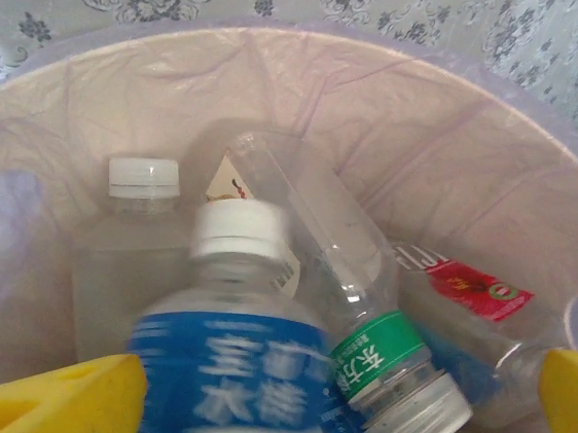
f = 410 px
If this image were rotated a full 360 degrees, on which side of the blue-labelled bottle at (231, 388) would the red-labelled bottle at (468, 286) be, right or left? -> right
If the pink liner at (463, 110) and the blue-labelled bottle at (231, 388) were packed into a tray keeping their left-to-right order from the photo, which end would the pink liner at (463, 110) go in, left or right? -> right
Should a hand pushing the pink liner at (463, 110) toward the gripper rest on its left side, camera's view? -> no
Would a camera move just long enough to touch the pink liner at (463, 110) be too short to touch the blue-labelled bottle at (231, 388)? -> no
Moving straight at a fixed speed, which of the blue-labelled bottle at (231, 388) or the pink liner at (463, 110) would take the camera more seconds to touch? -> the pink liner
